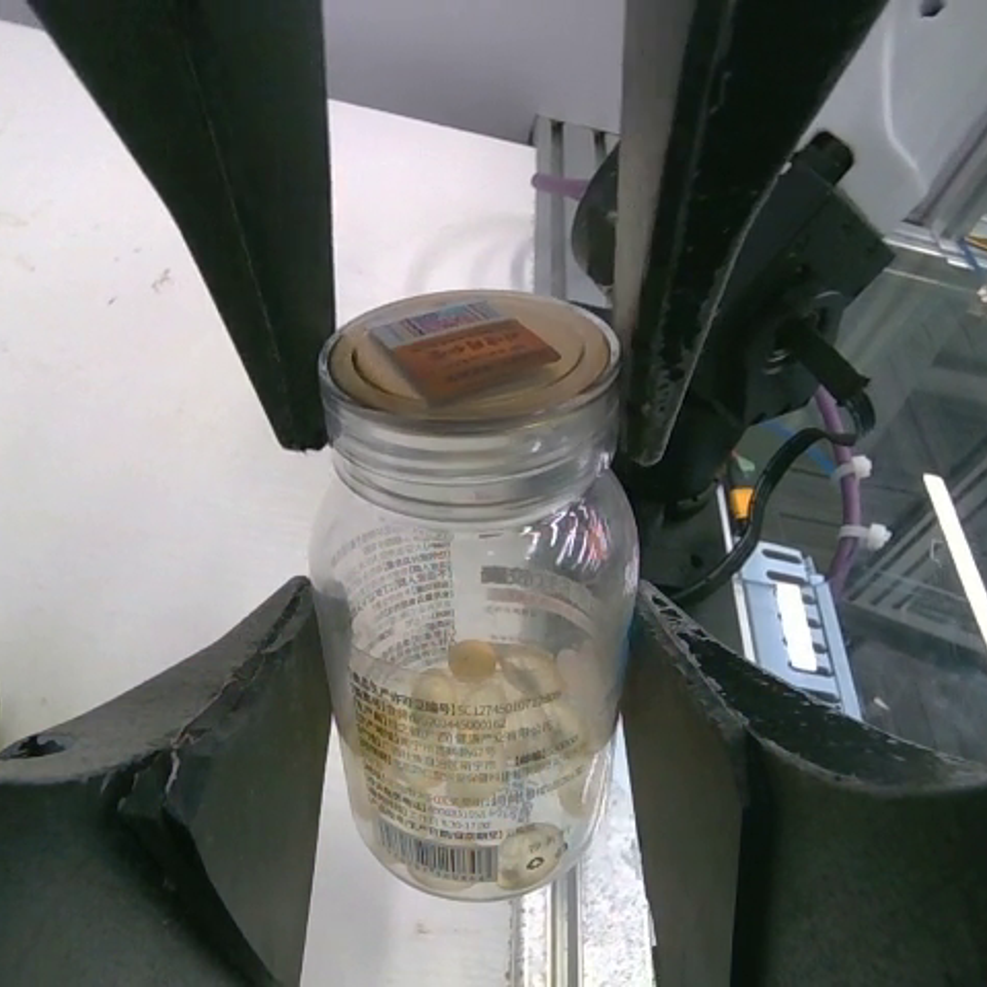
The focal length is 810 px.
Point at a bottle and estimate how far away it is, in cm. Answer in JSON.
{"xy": [476, 543], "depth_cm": 10.2}
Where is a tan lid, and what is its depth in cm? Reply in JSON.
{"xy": [453, 354], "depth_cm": 10.4}
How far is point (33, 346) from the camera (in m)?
0.31
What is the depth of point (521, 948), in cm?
21.8
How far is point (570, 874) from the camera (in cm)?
23.4
